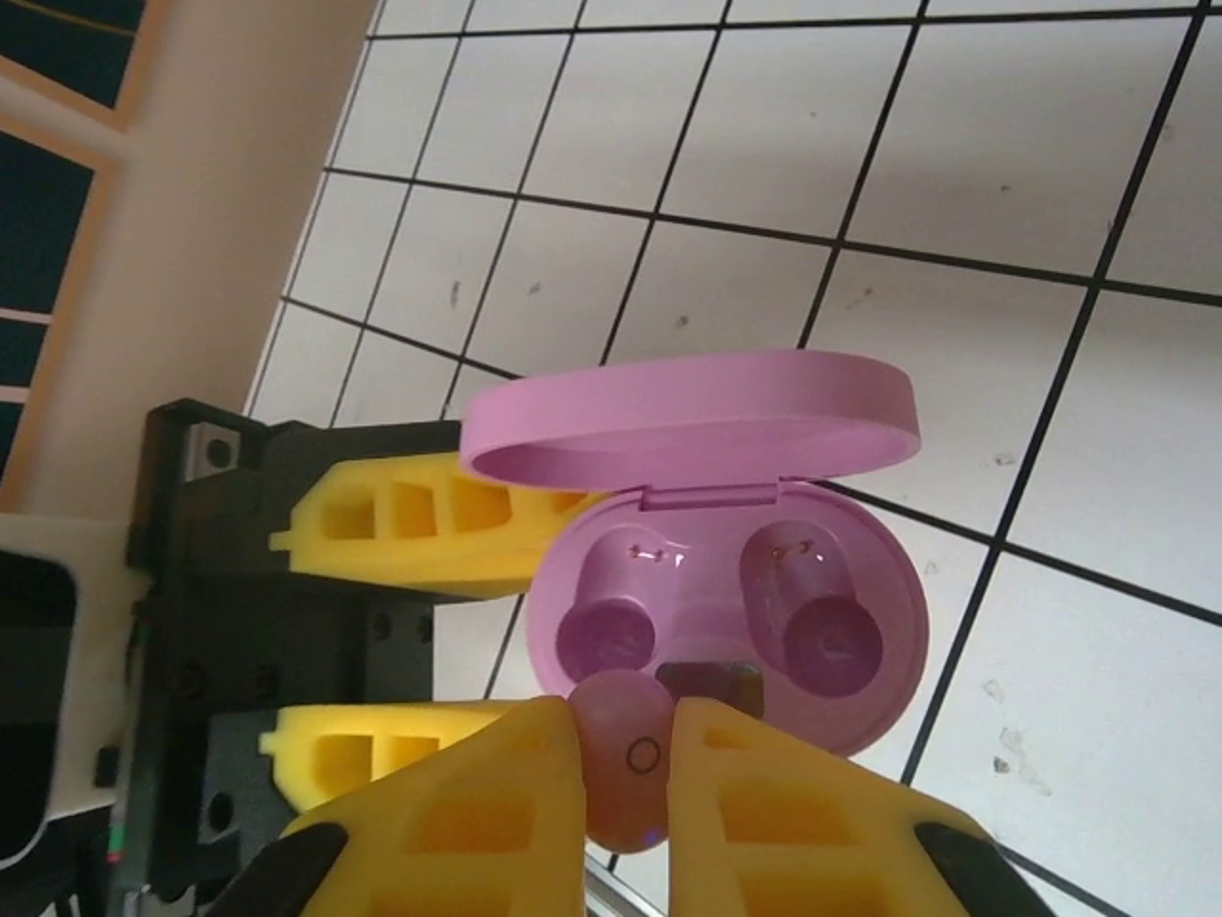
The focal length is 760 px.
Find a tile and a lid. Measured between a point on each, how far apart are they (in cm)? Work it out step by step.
Tile: at (1003, 163), depth ≈ 29.2 cm
Lid: at (728, 419), depth ≈ 8.1 cm
Difference across the image ≈ 18.1 cm
Depth difference = 29.2 - 8.1 = 21.1 cm
Distance = √(difference across the image² + depth difference²) = √(18.1² + 21.1²) = 27.8 cm
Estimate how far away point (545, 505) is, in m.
0.125
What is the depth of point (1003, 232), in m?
0.289
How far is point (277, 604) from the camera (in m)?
0.149
